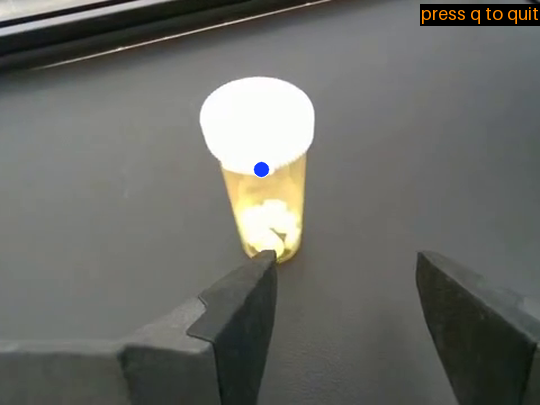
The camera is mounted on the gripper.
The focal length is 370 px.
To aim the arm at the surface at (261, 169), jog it 22mm left and 32mm up.
